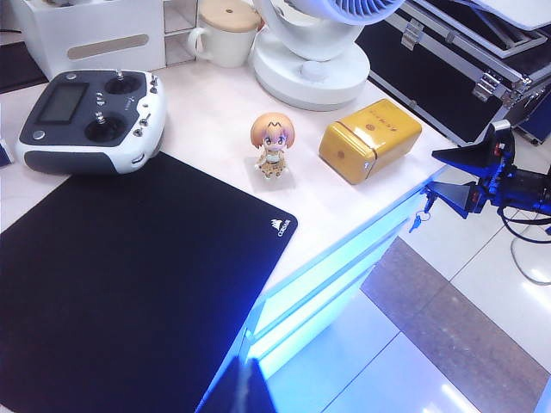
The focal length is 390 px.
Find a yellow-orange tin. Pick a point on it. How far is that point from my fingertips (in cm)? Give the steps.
Where the fingertips would meet: at (244, 364), depth ≈ 9.5 cm
Yellow-orange tin: at (370, 139), depth ≈ 54.4 cm
Ahead = object depth - fingertip depth = 54.4 - 9.5 = 44.9 cm
Right of the fingertips ≈ 13.1 cm
Down from the fingertips ≈ -13.2 cm
Total distance = sqrt(ahead^2 + right^2 + down^2) = sqrt(44.9^2 + 13.1^2 + (-13.2)^2) = 48.6 cm
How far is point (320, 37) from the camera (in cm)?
65.0
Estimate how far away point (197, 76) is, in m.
0.659
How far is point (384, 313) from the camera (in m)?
1.284
